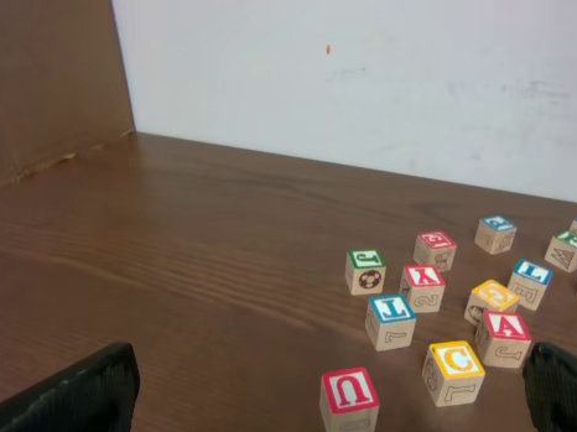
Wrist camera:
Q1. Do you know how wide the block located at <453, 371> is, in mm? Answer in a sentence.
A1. Side to side, the width of the block located at <453, 371> is about 43 millimeters.

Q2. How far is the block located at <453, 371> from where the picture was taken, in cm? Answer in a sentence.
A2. The camera sees the block located at <453, 371> at a depth of 26.6 centimeters.

